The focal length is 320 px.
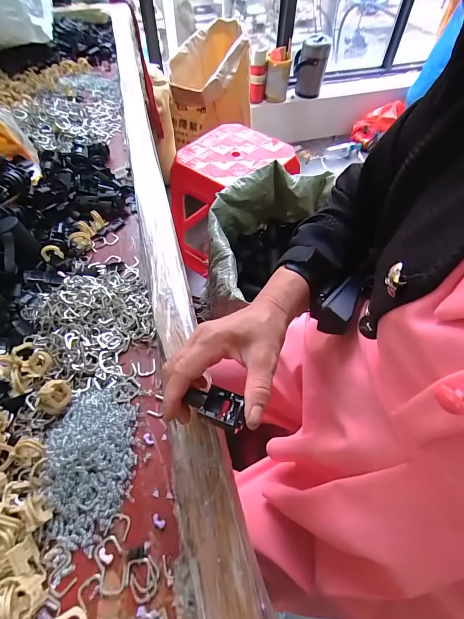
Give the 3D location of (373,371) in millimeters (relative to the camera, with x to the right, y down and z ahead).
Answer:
(118, 51, 265)

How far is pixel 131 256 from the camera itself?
42.9 cm

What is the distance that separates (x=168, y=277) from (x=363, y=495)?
0.295 m

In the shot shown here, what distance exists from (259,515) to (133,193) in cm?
47.4

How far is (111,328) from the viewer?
0.360 meters

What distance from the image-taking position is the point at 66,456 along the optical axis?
0.267 m

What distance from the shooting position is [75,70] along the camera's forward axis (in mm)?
734

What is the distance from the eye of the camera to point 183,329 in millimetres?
345

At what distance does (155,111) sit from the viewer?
1.155 meters

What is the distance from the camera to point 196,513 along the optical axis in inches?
9.91

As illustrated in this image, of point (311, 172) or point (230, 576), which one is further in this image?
point (311, 172)

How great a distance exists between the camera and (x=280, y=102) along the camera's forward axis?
162.6cm

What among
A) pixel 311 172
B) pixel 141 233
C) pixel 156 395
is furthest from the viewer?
pixel 311 172

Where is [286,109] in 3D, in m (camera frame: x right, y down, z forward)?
(0.277, -1.012, 1.610)

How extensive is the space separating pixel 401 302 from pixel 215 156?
2.748 ft

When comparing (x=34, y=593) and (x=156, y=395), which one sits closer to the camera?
(x=34, y=593)

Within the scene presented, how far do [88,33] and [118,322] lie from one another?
2.813 ft

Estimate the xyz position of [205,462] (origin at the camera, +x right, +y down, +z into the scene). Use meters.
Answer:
(-0.022, 0.131, 0.272)

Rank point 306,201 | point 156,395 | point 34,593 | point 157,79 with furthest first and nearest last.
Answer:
point 157,79 > point 306,201 > point 156,395 > point 34,593

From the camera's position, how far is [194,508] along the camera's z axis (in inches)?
10.02

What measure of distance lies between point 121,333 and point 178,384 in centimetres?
15.3

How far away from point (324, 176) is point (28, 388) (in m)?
0.634
